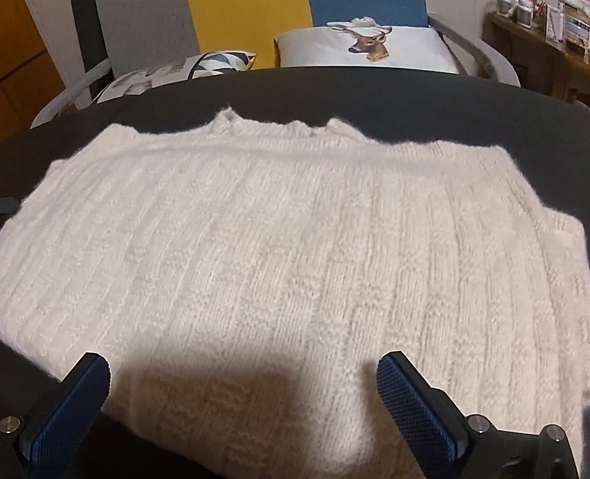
Q: Is the spot at (179, 269) nearer to the point the photo was taken from than the spot at (290, 384)?
A: No.
Q: From the camera's point of view, is the spot at (508, 173) more than 10 centimeters away?
A: Yes.
Q: Which is nearest the camera out of the spot at (484, 288) and the spot at (349, 419)?
A: The spot at (349, 419).
Q: Which one is closer up, the spot at (246, 44) or the spot at (359, 305)?
A: The spot at (359, 305).
Q: How far from the spot at (508, 173) is the spot at (359, 305)? (in cm)
A: ~16.8 centimeters.
